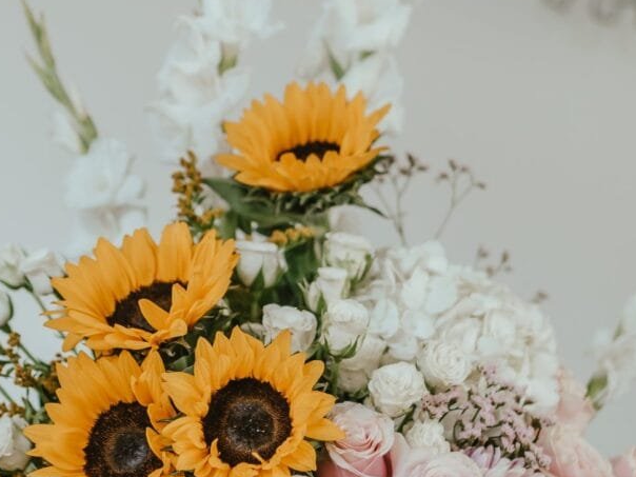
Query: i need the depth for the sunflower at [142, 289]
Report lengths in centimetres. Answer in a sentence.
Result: From the viewpoint of this photo, the sunflower at [142, 289] is 120.5 centimetres away.
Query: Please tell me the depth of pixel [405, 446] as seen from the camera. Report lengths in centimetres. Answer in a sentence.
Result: In this image, the depth of pixel [405, 446] is roughly 115.6 centimetres.
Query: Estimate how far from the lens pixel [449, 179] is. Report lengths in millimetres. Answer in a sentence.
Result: Pixel [449, 179] sits 2009 millimetres from the camera.
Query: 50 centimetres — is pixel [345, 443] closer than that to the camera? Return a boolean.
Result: false
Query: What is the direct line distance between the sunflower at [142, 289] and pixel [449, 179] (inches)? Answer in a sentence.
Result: A straight line from the sunflower at [142, 289] to pixel [449, 179] would be 33.2 inches long.
